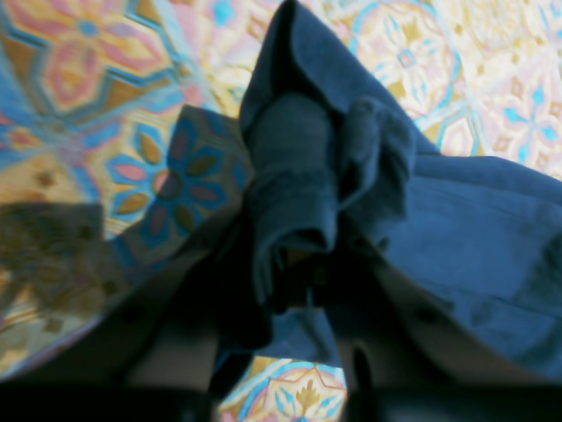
What's the as-the-crow-flies distance from pixel (459,85) to pixel (455,246) (mm)?
Answer: That's roughly 118 mm.
Can you tell if pixel (216,156) is more than 100 mm away from the camera? Yes or no?
Answer: Yes
pixel (69,238) further than 400 mm from cam
Yes or no?
Answer: No
Give the depth of pixel (529,215) relative to the camera. (Unit: mm)
Answer: 226 mm or so.
What's the depth of pixel (459,85) in this frame (mm)?
Answer: Somewhere near 231 mm.
What depth does the camera see pixel (455,246) at (mm)?
Answer: I'd estimate 214 mm.
